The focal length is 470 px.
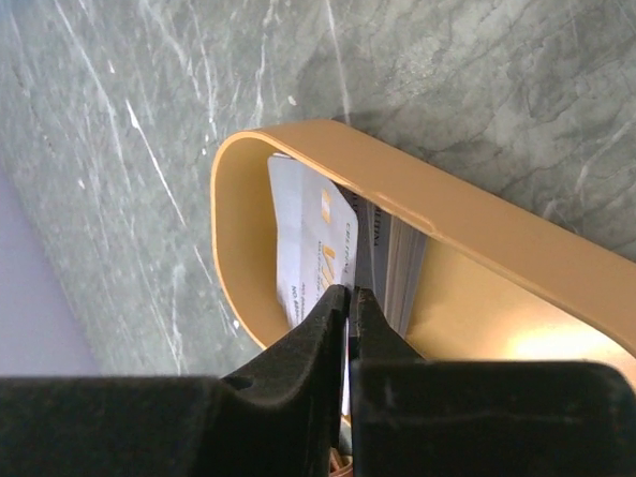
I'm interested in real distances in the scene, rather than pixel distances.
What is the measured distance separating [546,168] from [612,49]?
0.04m

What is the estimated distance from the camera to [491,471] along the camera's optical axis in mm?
29

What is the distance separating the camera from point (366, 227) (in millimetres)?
163

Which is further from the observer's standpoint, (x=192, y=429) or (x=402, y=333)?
(x=402, y=333)

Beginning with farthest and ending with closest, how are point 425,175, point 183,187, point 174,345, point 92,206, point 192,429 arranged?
1. point 92,206
2. point 174,345
3. point 183,187
4. point 425,175
5. point 192,429

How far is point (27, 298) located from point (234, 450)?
82.3cm

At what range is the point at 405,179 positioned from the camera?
0.14 m

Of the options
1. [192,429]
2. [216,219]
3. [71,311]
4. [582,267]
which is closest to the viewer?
[192,429]

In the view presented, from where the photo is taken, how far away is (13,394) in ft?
0.12

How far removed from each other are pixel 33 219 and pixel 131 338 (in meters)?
0.29

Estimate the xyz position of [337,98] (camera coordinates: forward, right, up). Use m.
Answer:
(0.192, 0.008, 0.058)

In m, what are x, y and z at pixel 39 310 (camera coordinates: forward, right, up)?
(0.746, -0.417, -0.108)

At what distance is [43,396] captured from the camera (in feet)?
0.12

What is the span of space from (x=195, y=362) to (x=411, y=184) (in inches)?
13.24

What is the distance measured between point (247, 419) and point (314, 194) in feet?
0.44

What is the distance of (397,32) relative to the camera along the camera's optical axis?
0.16m

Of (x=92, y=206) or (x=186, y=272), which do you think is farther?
(x=92, y=206)

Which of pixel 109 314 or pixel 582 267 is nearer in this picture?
pixel 582 267

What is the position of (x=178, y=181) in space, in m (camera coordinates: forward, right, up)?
(0.326, -0.093, 0.038)

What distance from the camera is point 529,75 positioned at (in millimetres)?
131

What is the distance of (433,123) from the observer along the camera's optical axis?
161mm

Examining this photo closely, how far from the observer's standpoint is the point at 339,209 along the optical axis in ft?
0.54

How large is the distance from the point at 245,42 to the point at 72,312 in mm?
655
